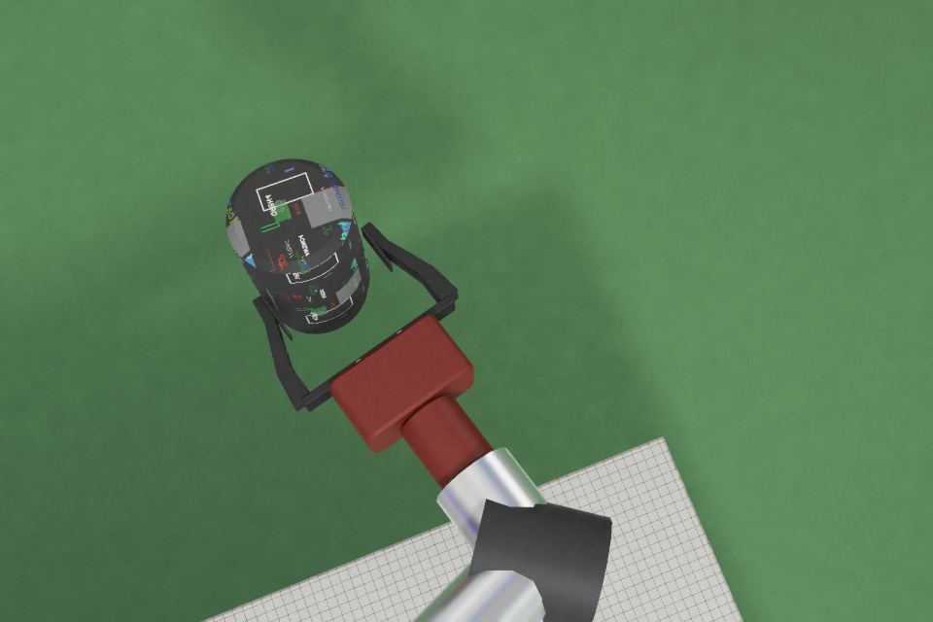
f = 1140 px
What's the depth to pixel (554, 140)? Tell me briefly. Approximately 1.70 meters.
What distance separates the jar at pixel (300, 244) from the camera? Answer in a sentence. The depth is 0.74 meters.
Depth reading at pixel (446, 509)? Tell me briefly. Close to 0.74 meters.
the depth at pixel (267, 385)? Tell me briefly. Somewhere near 1.62 meters.
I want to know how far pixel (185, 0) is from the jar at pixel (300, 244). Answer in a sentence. It's about 1.14 meters.
